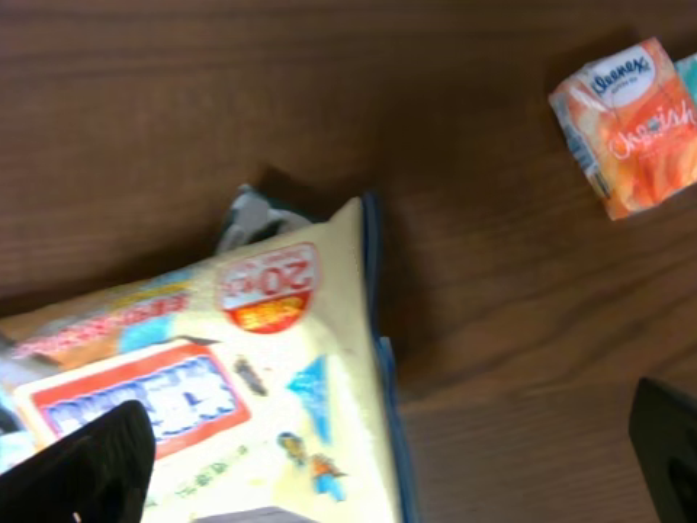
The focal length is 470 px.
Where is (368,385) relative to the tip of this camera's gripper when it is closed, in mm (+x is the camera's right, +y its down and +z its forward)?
(1, 10, 73)

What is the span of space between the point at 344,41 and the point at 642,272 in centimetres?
20.0

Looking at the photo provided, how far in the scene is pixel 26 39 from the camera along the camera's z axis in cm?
25.8

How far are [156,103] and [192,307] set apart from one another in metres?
0.131

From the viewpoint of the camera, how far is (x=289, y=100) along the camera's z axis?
0.821 feet

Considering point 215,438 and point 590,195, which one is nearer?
point 215,438

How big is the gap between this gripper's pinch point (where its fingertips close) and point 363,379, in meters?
0.074

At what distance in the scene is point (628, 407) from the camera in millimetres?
233

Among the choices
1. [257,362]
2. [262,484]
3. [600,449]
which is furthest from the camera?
[600,449]

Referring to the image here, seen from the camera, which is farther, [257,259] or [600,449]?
[600,449]

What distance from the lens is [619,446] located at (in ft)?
0.763

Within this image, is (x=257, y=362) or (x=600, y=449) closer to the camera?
(x=257, y=362)

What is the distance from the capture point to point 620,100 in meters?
0.215

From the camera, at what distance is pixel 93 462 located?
0.254 ft

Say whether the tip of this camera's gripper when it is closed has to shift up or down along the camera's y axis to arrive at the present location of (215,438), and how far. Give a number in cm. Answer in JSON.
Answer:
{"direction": "down", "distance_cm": 3.7}

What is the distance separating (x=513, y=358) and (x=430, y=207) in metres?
0.089

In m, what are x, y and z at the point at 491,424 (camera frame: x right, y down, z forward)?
(0.073, 0.083, 0.236)

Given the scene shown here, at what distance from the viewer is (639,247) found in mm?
238

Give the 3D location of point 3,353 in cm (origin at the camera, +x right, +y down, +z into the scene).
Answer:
(-14.1, 3.8, 20.1)

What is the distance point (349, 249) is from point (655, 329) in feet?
0.572

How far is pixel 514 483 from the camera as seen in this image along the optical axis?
0.234 meters

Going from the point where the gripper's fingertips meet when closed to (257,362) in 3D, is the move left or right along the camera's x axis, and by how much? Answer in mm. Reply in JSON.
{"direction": "left", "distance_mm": 40}

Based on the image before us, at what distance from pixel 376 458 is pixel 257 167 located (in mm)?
155

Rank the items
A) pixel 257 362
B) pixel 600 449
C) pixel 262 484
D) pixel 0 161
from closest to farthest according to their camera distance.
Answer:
pixel 257 362 → pixel 262 484 → pixel 600 449 → pixel 0 161

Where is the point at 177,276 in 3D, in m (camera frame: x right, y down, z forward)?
(-0.067, 0.006, 0.192)

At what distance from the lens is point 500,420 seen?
23.6 centimetres

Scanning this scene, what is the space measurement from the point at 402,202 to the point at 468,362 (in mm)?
89
